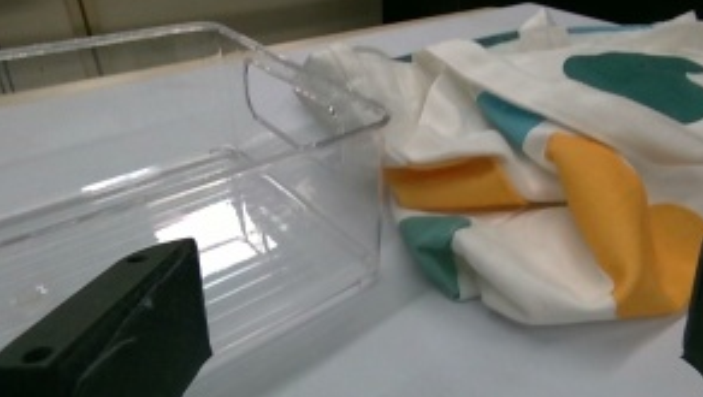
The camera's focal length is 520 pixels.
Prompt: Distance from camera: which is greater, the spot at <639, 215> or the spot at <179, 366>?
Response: The spot at <639, 215> is the more distant one.

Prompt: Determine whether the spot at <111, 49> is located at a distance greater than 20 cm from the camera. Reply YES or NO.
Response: YES

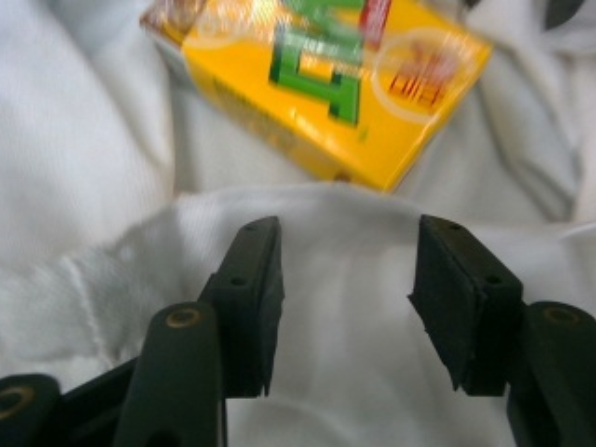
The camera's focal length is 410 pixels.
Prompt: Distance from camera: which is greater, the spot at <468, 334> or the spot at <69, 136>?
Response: The spot at <69, 136> is the more distant one.

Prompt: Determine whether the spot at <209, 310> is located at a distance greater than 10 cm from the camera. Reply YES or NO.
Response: NO

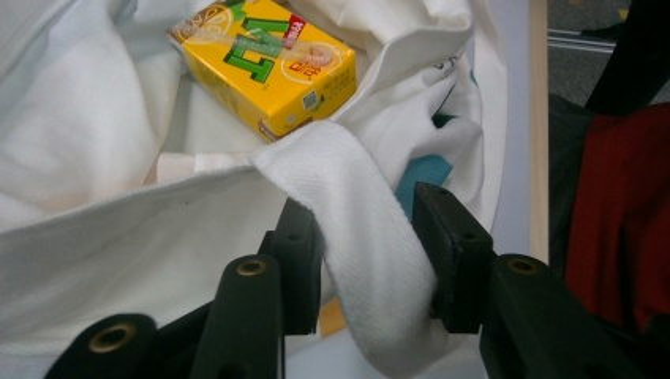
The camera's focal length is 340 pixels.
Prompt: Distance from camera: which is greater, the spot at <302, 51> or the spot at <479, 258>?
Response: The spot at <302, 51> is the more distant one.

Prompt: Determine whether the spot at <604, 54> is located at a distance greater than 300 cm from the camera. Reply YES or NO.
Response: NO

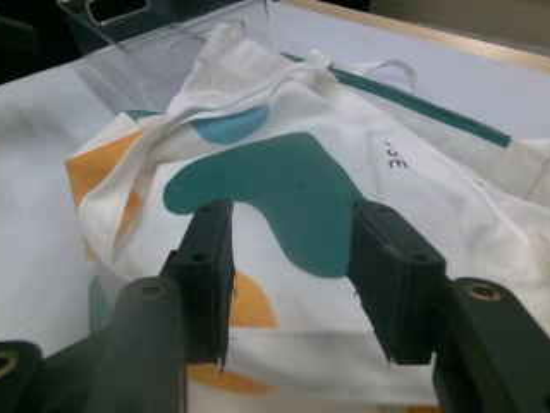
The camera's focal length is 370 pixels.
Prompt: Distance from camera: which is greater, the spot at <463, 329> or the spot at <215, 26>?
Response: The spot at <215, 26> is the more distant one.

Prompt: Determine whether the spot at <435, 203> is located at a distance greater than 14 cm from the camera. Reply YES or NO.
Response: YES

